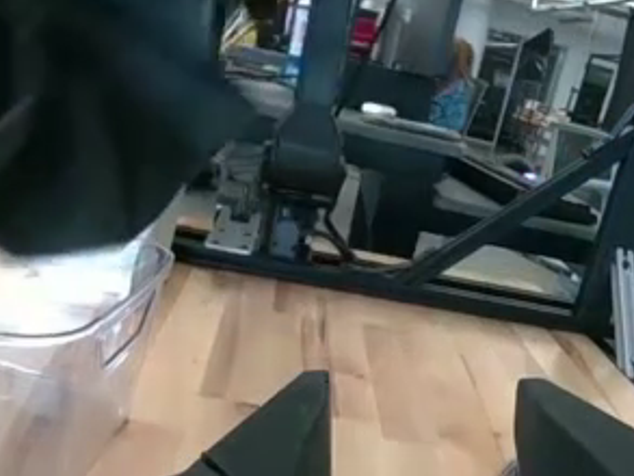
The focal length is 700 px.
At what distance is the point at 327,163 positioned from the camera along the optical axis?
0.754 m

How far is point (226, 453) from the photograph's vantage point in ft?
0.252

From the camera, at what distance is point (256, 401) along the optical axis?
0.615m

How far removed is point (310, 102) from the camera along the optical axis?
0.742 m

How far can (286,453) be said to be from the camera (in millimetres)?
76

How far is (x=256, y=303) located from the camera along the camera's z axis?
2.817 feet

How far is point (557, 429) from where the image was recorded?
0.282ft
